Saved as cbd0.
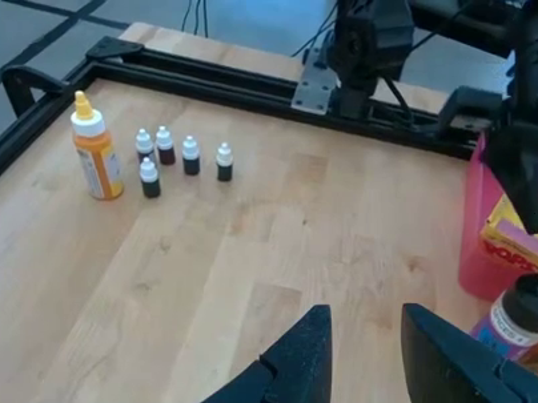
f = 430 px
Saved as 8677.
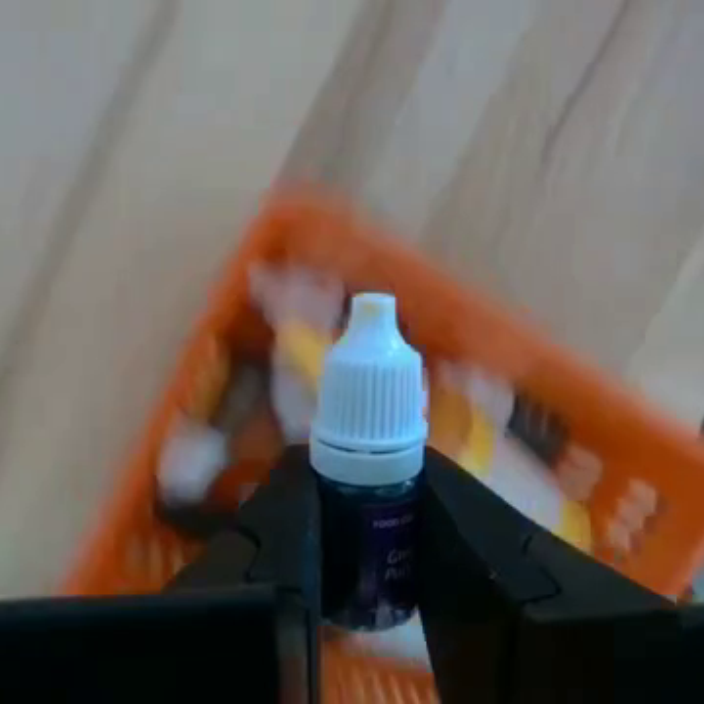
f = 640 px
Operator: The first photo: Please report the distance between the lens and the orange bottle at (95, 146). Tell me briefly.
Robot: About 413 millimetres.
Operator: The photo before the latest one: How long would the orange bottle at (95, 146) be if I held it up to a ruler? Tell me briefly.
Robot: It measures roughly 113 millimetres.
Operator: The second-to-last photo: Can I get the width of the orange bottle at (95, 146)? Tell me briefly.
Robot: Around 35 millimetres across.
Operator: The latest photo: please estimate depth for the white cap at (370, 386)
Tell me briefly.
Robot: Looks like 85 millimetres.
